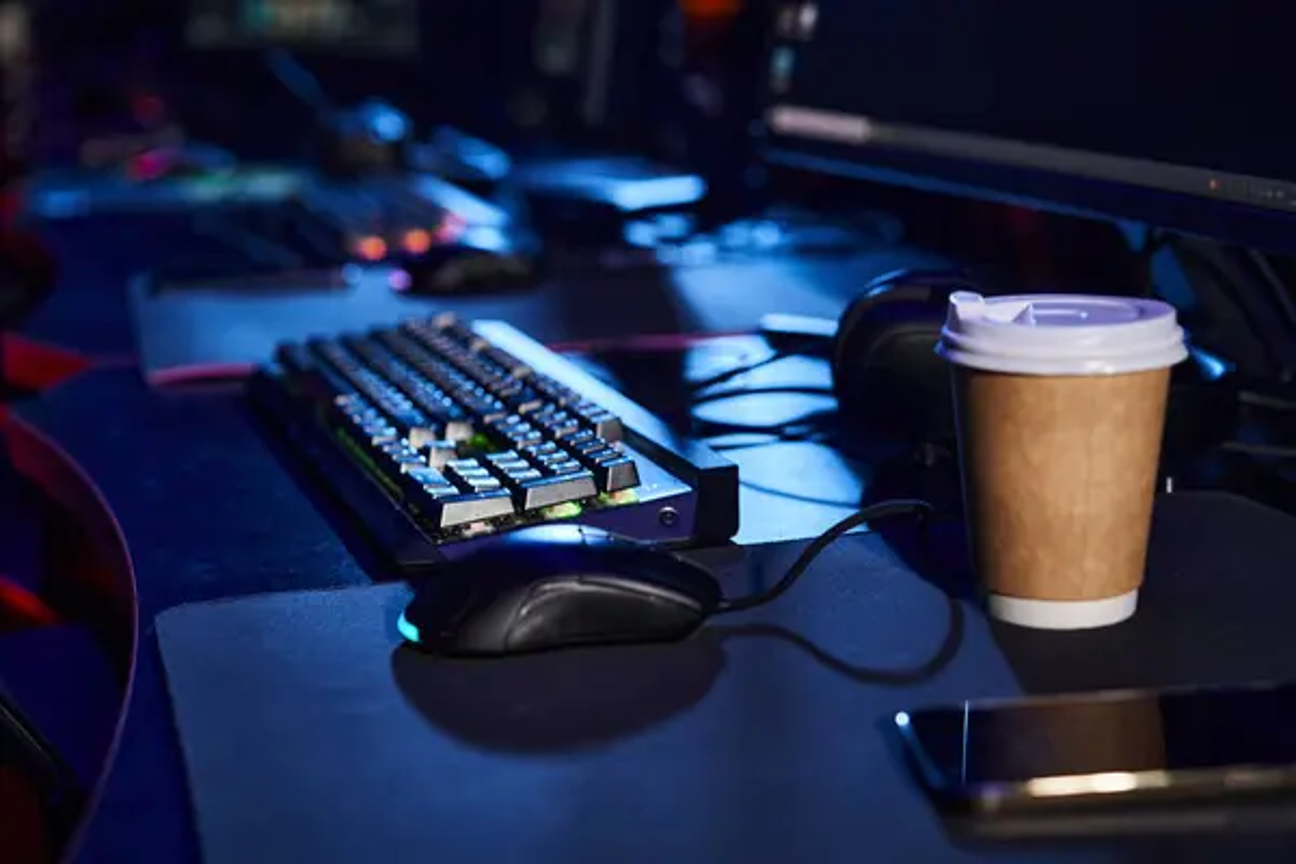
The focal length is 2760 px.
Q1. Next, the distance between the cup plastic lid at (1061, 333) and the mechanical keyboard at (484, 441).
A1. approx. 343 mm

Q2. Please report the distance between the lens and the cup plastic lid at (1061, 333).
A2. approx. 980 mm

Q3. In this picture, how far from the camera is the spot at pixel (813, 355)?
A3. approx. 1438 mm

Q4. Camera distance of the spot at pixel (1122, 592)?
A4. approx. 1024 mm

Q5. Could you work out the distance between the spot at pixel (1117, 420) and the paper coffee cup at (1059, 448)?
A5. approx. 23 mm

Q6. Length of the straight line joining the black computer mouse at (558, 595) and the black headphone at (919, 379)?
A6. approx. 283 mm

